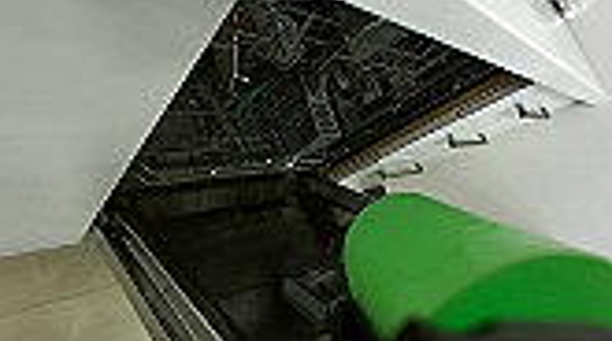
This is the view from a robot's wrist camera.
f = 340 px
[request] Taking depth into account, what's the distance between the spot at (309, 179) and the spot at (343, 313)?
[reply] Around 85.4cm, point to point.
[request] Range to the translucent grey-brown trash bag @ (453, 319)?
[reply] I can't see the translucent grey-brown trash bag here.
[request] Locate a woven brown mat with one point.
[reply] No woven brown mat in view, so I can't say.
